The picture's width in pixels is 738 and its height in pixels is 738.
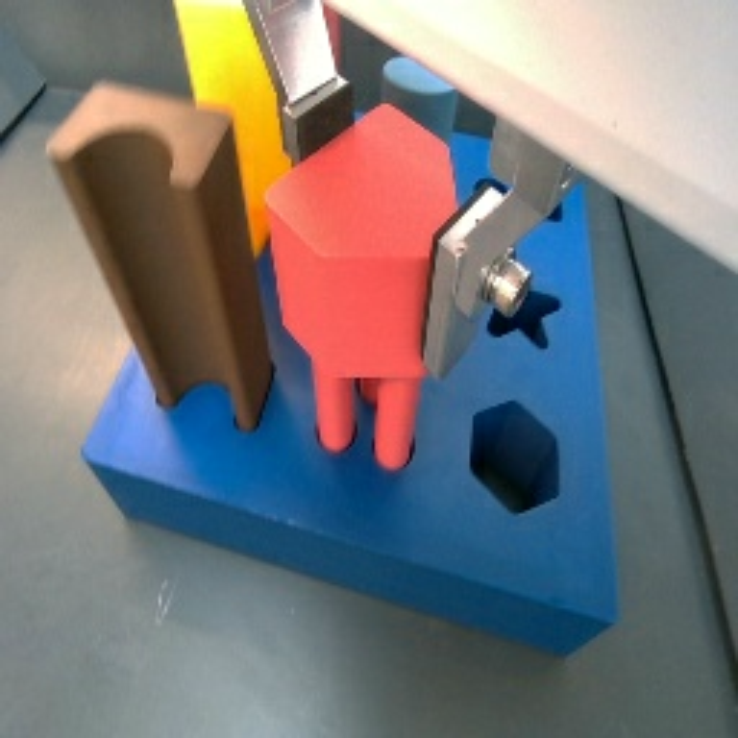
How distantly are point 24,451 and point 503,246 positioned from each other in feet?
0.89

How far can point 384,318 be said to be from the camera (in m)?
0.13

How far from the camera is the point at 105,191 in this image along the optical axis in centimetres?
14.1

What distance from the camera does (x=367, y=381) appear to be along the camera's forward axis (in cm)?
20.6

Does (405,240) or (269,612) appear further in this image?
(269,612)

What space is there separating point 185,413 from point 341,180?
0.401ft

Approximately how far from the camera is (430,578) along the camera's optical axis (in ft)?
0.61

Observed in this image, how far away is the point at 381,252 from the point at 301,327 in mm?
41

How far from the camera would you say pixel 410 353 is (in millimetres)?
141

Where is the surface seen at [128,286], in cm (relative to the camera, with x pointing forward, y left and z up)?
(16.3, 8.4, 2.2)

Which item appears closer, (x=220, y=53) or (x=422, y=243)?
(x=422, y=243)

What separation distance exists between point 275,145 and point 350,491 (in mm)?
123

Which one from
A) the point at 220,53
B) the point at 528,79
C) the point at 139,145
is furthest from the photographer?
the point at 220,53

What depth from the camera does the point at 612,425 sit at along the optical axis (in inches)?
10.66

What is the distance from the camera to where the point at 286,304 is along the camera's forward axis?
14.7cm

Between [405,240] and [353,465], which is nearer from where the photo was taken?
[405,240]

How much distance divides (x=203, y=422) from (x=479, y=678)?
0.511 feet

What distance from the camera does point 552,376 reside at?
0.732 feet

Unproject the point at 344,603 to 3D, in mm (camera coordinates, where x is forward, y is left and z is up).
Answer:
(220, 8, -87)

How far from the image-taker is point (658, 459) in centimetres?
26.1

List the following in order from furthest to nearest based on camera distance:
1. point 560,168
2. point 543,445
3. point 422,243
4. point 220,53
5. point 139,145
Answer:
point 543,445, point 220,53, point 139,145, point 422,243, point 560,168

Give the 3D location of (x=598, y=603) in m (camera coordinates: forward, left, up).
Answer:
(0.175, -0.093, -0.069)

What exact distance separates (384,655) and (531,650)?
7.0 cm
